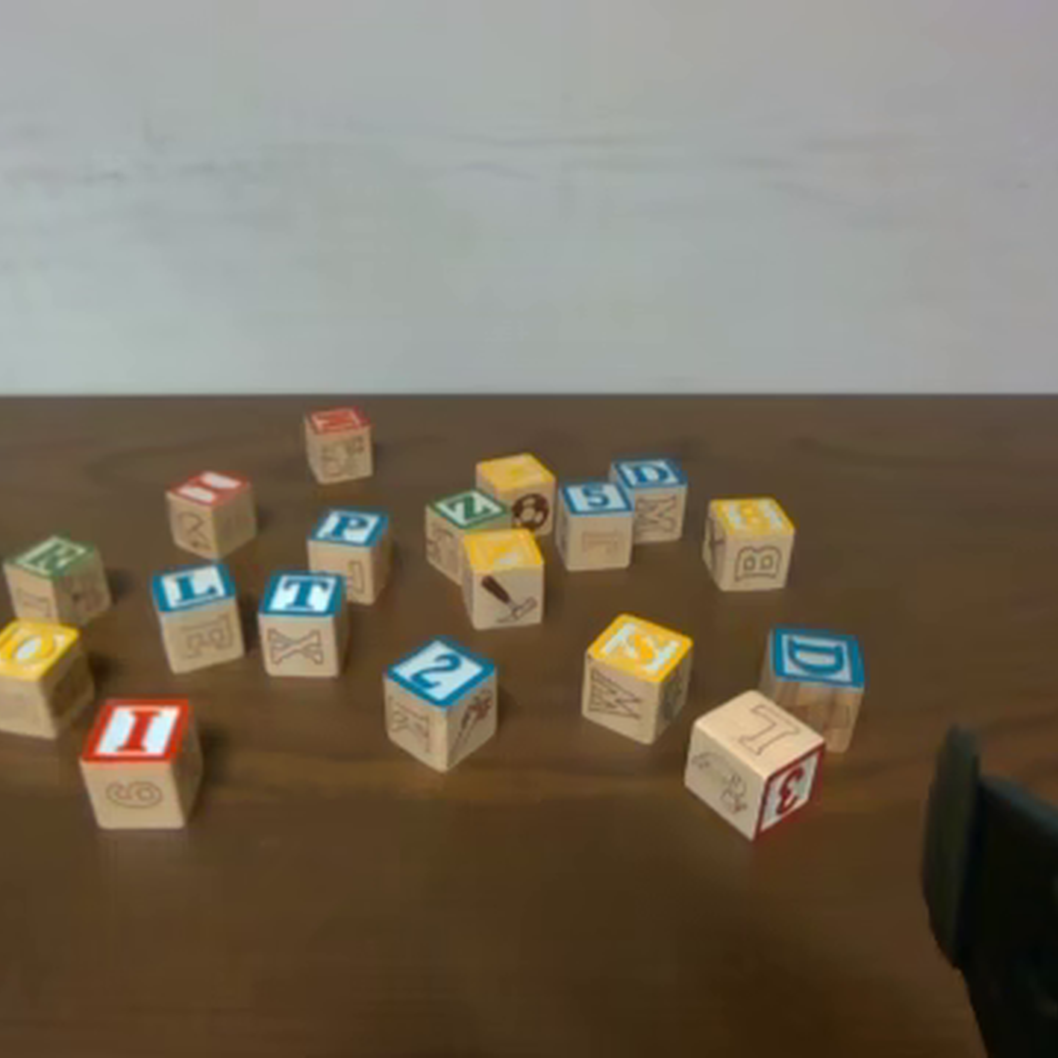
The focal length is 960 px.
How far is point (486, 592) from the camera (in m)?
0.402
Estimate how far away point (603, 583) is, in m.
0.437
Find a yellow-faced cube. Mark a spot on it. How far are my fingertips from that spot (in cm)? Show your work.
Where the fingertips would meet: at (435, 874), depth ≈ 9.5 cm
Yellow-faced cube: at (30, 674), depth ≈ 33.9 cm
Ahead = object depth - fingertip depth = 33.9 - 9.5 = 24.4 cm
Right of the fingertips ≈ -14.5 cm
Down from the fingertips ≈ 1.9 cm
Distance = √(ahead² + right² + down²) = √(24.4² + (-14.5)² + 1.9²) = 28.4 cm
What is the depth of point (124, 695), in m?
0.375
